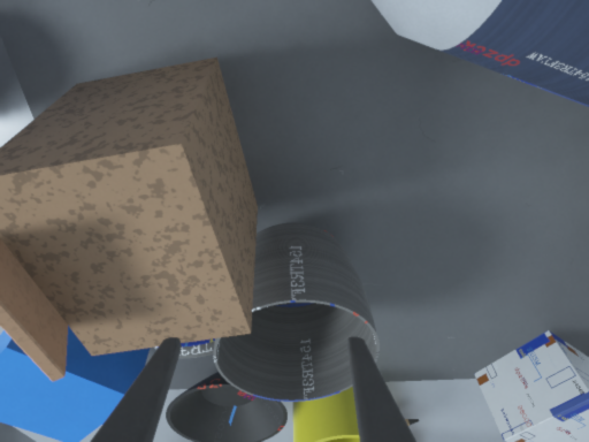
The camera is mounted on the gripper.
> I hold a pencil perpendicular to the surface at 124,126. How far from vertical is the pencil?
Approx. 90 deg
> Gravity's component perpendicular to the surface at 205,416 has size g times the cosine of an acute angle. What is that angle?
Approx. 46 deg
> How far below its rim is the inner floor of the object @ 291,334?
Approx. 5.6 cm
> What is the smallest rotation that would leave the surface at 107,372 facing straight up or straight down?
Approx. 90 deg
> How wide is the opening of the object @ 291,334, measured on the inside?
Approx. 7.2 cm
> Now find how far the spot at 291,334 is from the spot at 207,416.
Approx. 12.0 cm
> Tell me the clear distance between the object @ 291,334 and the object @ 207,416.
Approx. 4.7 cm
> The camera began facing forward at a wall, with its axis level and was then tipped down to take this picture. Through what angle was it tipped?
Approx. 53 deg
